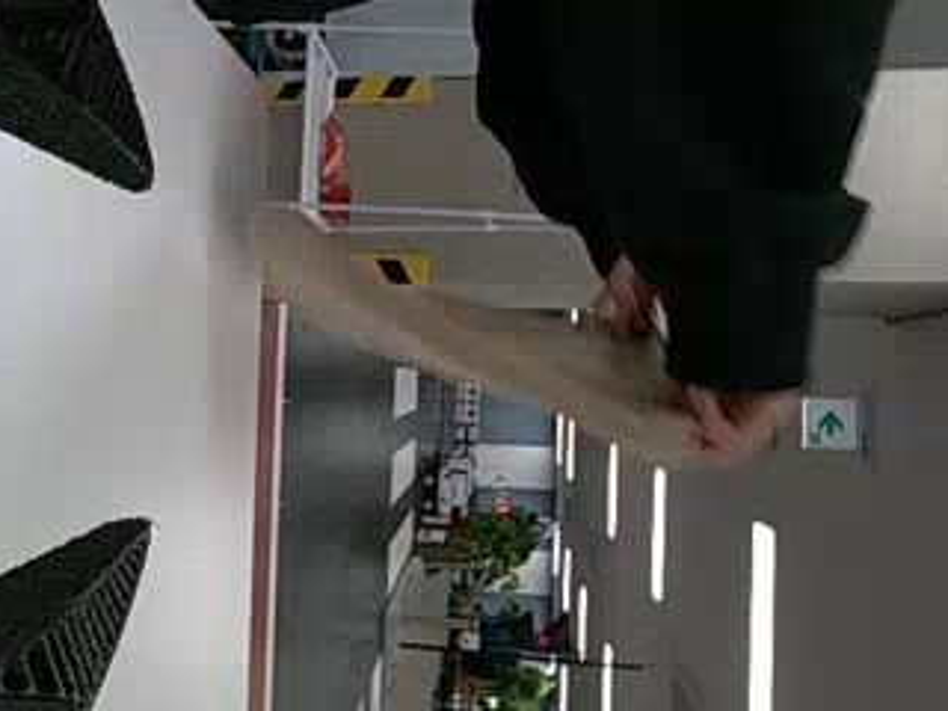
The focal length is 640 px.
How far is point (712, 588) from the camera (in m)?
4.734
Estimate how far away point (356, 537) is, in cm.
507.0
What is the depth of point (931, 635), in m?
2.374
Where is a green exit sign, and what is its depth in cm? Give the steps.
Pixel: (833, 425)
Edge pixels: (801, 423), (857, 423)
Size in pixels = 857 - 801 = 56 px
Actual size ≈ 23.6 cm
Distance = focal length * actual size / size in pixels = 640 * 23.6 / 56 = 269.7 cm
